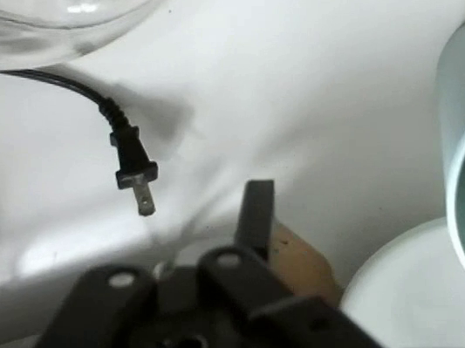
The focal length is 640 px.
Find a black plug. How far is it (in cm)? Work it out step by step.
Pixel: (136, 174)
Edges: (129, 124), (143, 216)
Span in pixels = sqrt((143 - 129)^2 + (216 - 124)^2) = 93 px
Physical span ≈ 4.2 cm
Distance from the camera = focal length * physical span / span in pixels = 640 * 4.2 / 93 = 28.9 cm
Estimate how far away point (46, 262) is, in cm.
33.1
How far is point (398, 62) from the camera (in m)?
0.291
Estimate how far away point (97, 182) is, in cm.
31.6
